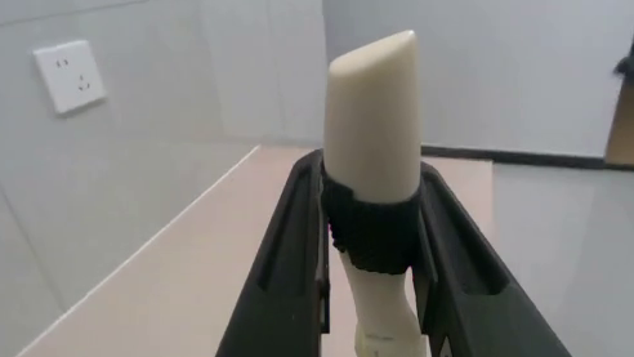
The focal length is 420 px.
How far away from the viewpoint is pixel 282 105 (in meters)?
1.25

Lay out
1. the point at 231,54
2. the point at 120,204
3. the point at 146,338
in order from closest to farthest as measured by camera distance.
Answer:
the point at 146,338
the point at 120,204
the point at 231,54

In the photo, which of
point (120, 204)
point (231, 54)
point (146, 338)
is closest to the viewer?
point (146, 338)

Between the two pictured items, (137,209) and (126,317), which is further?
(137,209)

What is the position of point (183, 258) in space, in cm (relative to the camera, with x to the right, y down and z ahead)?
(-22.9, 13.8, 72.3)

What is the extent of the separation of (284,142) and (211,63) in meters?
0.41

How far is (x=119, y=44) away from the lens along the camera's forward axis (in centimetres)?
68.5

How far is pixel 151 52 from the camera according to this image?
0.75 metres

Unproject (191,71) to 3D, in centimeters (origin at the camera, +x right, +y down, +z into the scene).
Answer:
(-25.3, -21.5, 85.7)

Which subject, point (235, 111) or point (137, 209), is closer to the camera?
point (137, 209)

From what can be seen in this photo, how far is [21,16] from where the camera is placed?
1.765ft

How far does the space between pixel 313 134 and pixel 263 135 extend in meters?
0.33

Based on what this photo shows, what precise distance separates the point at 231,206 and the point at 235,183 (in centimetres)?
10.9

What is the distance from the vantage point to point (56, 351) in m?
0.56

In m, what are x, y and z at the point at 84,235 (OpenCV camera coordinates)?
(-0.361, 0.088, 0.657)

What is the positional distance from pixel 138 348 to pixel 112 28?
0.48 m

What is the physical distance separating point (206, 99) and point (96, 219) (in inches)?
14.02

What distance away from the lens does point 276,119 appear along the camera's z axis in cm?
122.9

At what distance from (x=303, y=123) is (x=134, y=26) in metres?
0.73

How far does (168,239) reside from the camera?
78.3 cm

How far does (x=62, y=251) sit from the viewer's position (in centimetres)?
62.3

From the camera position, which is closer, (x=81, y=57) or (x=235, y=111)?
(x=81, y=57)

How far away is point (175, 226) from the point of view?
2.693ft
